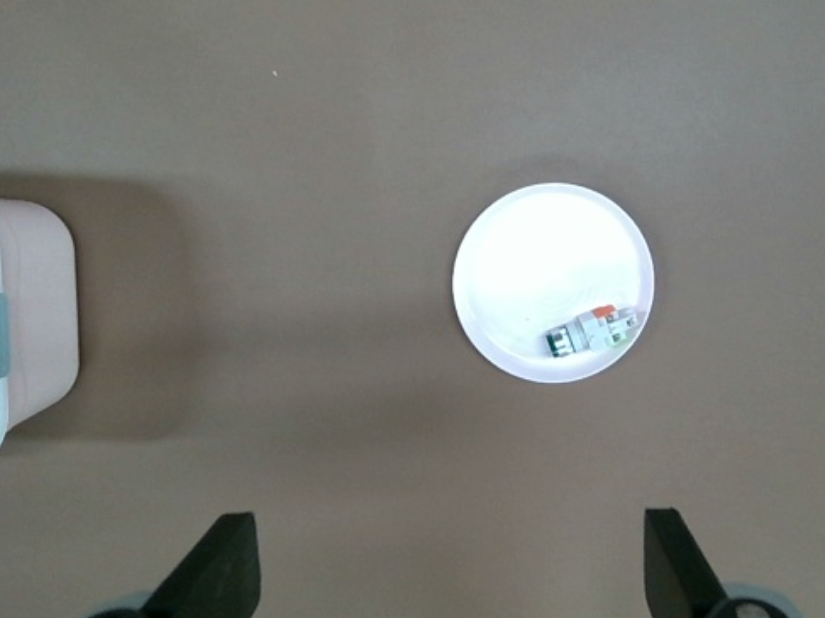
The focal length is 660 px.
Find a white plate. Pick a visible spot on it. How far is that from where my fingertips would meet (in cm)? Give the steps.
Where the fingertips would meet: pixel (452, 522), depth: about 16.4 cm
White plate: pixel (553, 251), depth: about 61.2 cm
Ahead = object depth - fingertip depth = 61.2 - 16.4 = 44.8 cm
Right of the fingertips: about 6.4 cm
Down from the fingertips: about -9.0 cm
Straight-line distance = sqrt(ahead^2 + right^2 + down^2) = sqrt(44.8^2 + 6.4^2 + (-9.0)^2) = 46.1 cm
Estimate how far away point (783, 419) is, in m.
0.63
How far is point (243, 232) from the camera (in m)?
0.62
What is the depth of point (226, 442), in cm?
64.4
